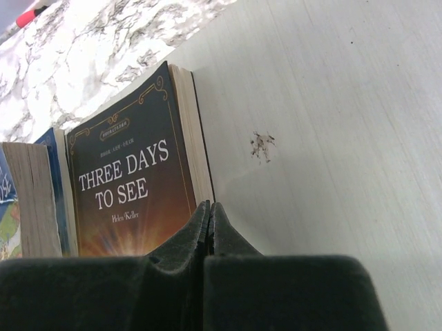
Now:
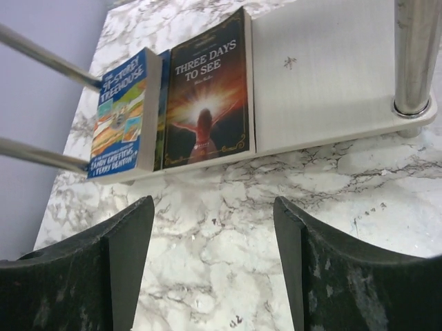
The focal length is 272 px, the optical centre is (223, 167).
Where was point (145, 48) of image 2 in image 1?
[2, 144]
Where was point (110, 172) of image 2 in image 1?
out of view
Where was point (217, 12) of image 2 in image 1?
[123, 30]
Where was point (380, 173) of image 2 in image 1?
out of view
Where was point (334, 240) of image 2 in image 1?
on the gripper
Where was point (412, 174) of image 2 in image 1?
out of view
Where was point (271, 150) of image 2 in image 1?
out of view
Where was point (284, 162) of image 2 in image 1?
hidden
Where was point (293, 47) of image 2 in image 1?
[261, 109]
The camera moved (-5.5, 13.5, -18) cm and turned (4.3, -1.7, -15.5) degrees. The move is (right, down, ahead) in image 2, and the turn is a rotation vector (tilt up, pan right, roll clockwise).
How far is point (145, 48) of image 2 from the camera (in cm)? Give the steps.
Match in image 1: (2, 144)
Lens distortion: small
Without the rotation = (2, 144) rotated by (-4.3, 1.7, 15.5) degrees = (28, 109)
Shift in x = 28 - 145 = -117 px
Pixels from centre = 28 - 223 = -195 px
Depth = (focal length * move right - pixels from centre * move ahead) / shift = (272 * (-5.5) - (-195) * (-18)) / (-117) = (-1496 - 3510) / (-117) = -5006 / (-117) = 42.8 cm
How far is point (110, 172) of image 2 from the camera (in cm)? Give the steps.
Match in image 1: out of view, so can't triangulate
Depth: about 41.2 cm
